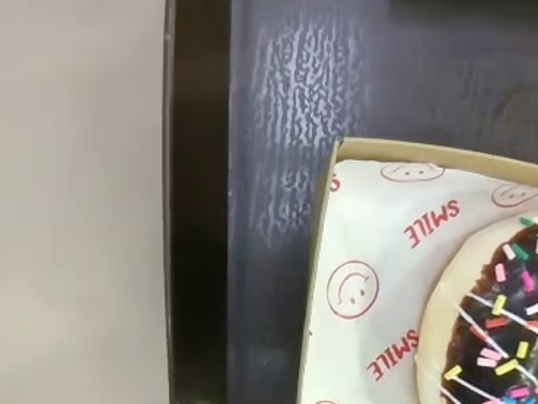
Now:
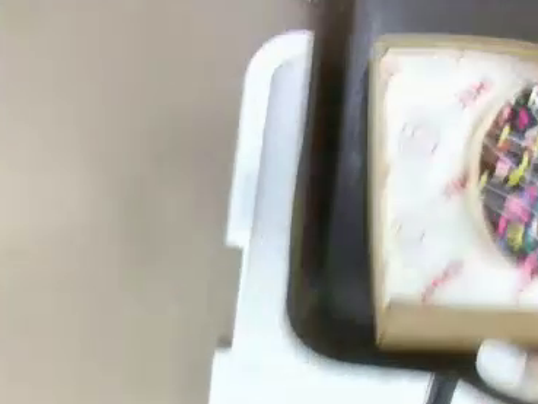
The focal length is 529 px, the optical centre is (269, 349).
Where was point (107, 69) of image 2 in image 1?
[51, 182]
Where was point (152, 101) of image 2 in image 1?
[99, 211]
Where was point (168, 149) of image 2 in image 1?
[122, 259]
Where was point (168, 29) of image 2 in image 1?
[104, 134]
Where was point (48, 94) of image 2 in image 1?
[0, 212]
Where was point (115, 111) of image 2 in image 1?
[65, 225]
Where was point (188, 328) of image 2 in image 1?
out of view
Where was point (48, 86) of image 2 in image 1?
out of view
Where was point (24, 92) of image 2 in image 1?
out of view
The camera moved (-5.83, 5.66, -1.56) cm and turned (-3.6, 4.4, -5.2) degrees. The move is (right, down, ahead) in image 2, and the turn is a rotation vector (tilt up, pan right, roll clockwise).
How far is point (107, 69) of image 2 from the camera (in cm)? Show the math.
In image 1: (51, 182)
Lens distortion: too large to triangulate
Depth ≈ 38.7 cm
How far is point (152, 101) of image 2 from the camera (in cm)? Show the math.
In image 1: (99, 211)
Lens distortion: too large to triangulate
Depth ≈ 39.9 cm
